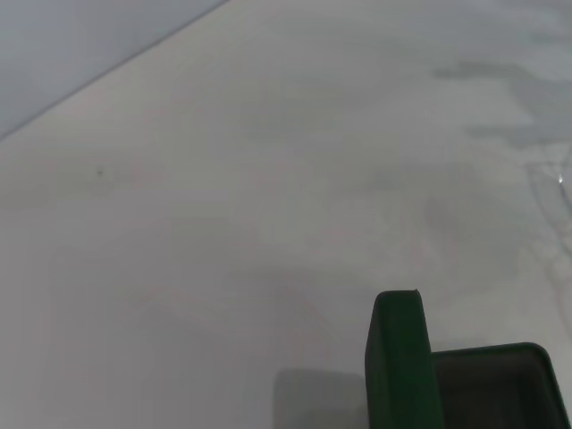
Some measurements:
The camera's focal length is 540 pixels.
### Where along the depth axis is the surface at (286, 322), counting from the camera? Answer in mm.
The surface at (286, 322) has a depth from the camera of 307 millimetres.

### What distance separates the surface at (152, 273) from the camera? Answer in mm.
As far as I can tell, the surface at (152, 273) is 318 millimetres from the camera.

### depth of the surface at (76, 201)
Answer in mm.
Along the camera's viewing axis, the surface at (76, 201) is 346 millimetres out.

